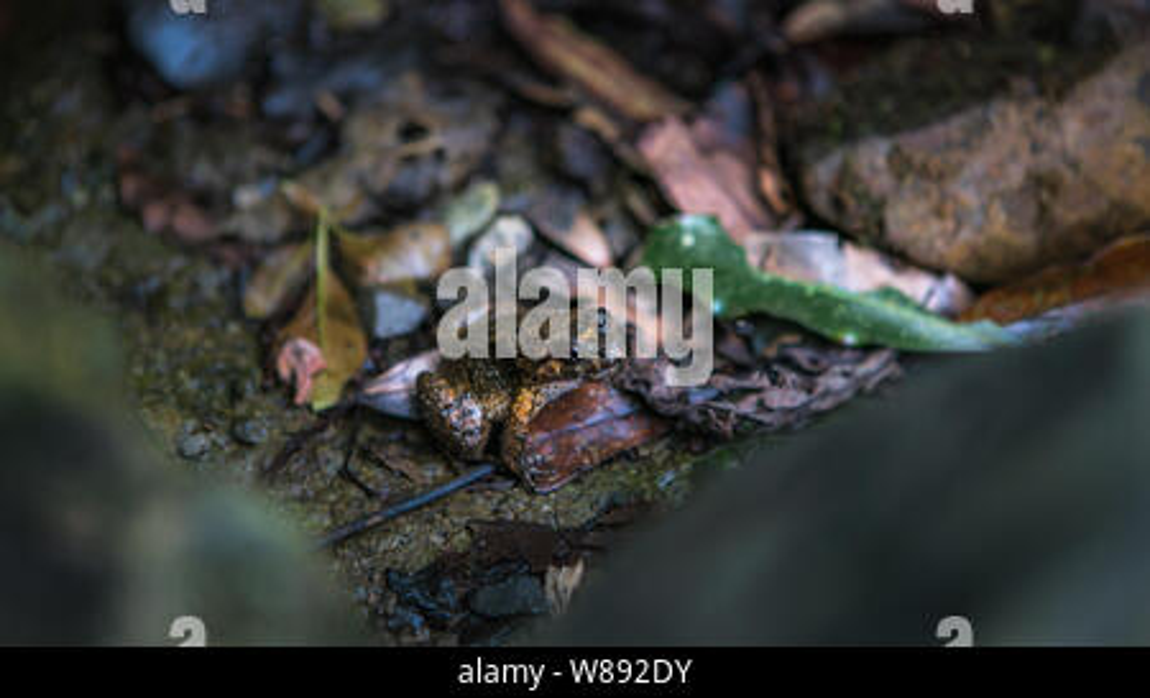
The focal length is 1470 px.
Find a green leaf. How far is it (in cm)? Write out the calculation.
Position in the image: (808, 297)
Opposite edges: (647, 244), (1015, 343)
Size in pixels = sqrt((1015 - 647)**2 + (343 - 244)**2) = 381 px
Real size ~ 9.7 cm
Depth = focal length * real size / size in pixels = 1470 * 9.7 / 381 = 37.4 cm
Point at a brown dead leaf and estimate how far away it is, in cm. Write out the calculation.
Position in the image: (762, 389)
Opposite edges: (622, 387), (898, 374)
Size in pixels = sqrt((898 - 622)**2 + (387 - 374)**2) = 276 px
Real size ~ 6.6 cm
Depth = focal length * real size / size in pixels = 1470 * 6.6 / 276 = 35.2 cm
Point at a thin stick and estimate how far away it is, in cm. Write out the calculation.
Position in the image: (407, 507)
Opposite edges: (318, 545), (494, 466)
Size in pixels = sqrt((494 - 318)**2 + (545 - 466)**2) = 193 px
Real size ~ 4.4 cm
Depth = focal length * real size / size in pixels = 1470 * 4.4 / 193 = 33.5 cm
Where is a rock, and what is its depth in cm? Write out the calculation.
Position in the image: (509, 599)
Opposite edges: (468, 602), (545, 594)
Size in pixels = sqrt((545 - 468)**2 + (602 - 594)**2) = 77 px
Real size ~ 1.7 cm
Depth = focal length * real size / size in pixels = 1470 * 1.7 / 77 = 32.5 cm
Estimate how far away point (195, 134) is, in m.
0.430
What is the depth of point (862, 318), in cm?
37.2
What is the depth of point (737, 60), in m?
0.451
